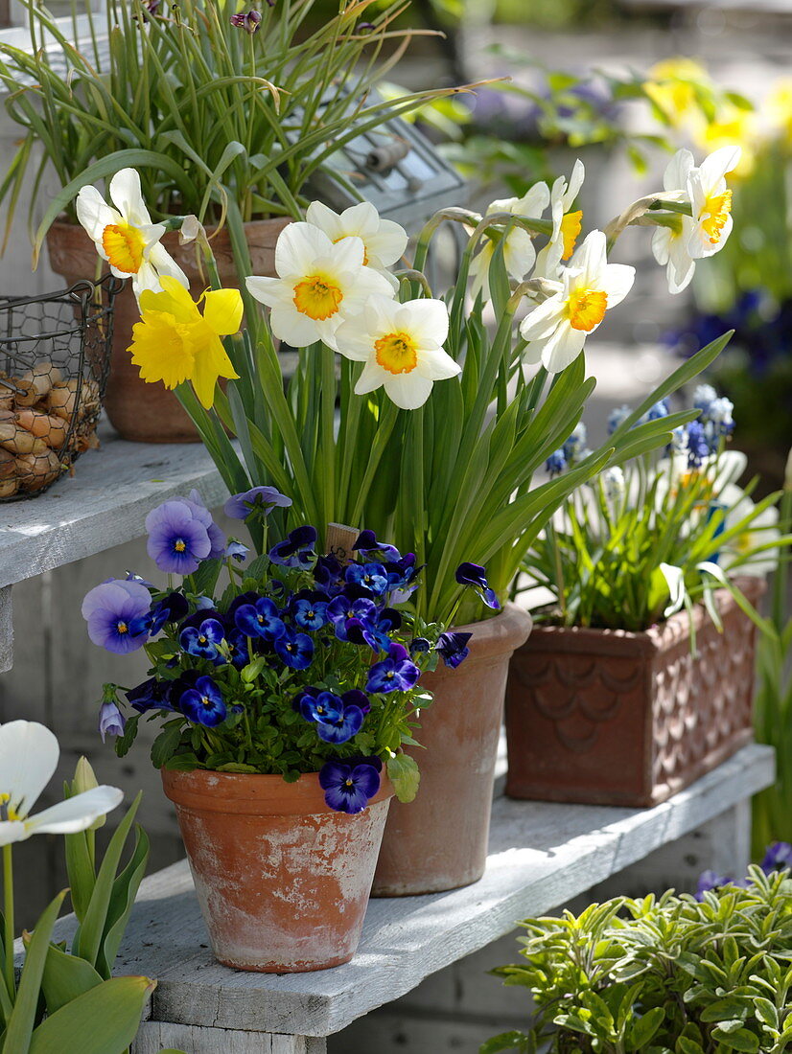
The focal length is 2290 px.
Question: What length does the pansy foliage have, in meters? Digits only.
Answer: 0.23

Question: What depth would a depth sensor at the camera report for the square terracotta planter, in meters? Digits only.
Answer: 1.83

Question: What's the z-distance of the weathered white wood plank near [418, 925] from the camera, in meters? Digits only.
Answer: 1.60

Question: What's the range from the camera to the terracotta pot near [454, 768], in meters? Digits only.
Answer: 1.64

